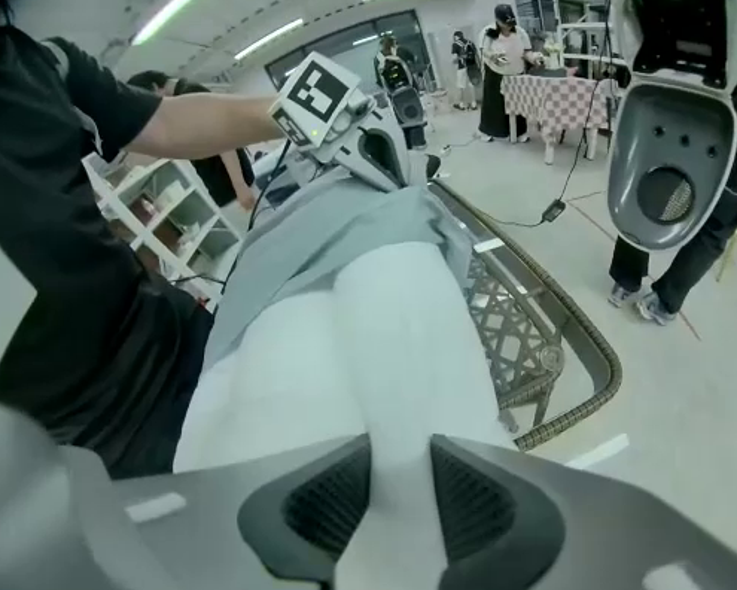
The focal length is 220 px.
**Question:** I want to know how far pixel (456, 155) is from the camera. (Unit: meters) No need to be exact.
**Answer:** around 2.29 m

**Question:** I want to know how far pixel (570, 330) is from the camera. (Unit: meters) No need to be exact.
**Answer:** around 0.22 m

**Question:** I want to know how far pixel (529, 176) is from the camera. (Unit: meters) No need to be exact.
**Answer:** around 1.57 m

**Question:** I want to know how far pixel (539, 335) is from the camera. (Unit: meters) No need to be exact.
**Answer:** around 0.23 m

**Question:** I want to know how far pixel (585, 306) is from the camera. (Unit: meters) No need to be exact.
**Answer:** around 0.77 m

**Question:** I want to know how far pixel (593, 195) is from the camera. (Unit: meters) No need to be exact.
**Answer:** around 1.15 m

